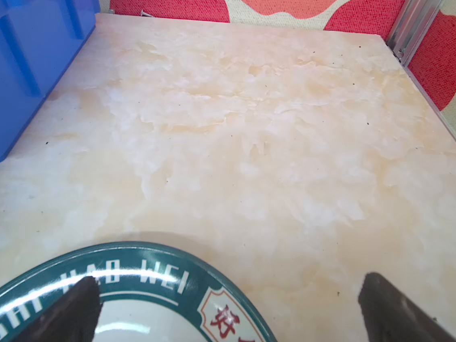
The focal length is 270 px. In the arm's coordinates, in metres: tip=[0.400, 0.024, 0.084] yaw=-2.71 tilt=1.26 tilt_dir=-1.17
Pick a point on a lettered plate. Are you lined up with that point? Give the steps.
Lettered plate: pixel (183, 331)
Spot straight below the gripper: (217, 333)
Error right in the image ≈ -0.018 m
Error up in the image ≈ 0.002 m
Image right, in the arm's axes = (cos(yaw), sin(yaw)) = (cos(-2.71), sin(-2.71)) = (-0.908, -0.418)
Image up, in the arm's axes = (-sin(yaw), cos(yaw)) = (0.418, -0.908)
Move = error right × image right + error up × image up = -0.018 × (-0.908, -0.418) + 0.002 × (0.418, -0.908) = (0.017, 0.006) m
New position = tip + move = (0.400, 0.024) + (0.017, 0.006) = (0.417, 0.030) m
Distance to move = √(0.017² + 0.006²) = 0.018 m
Lined up (within 0.02 m)? 0.018 < 0.02, so yes
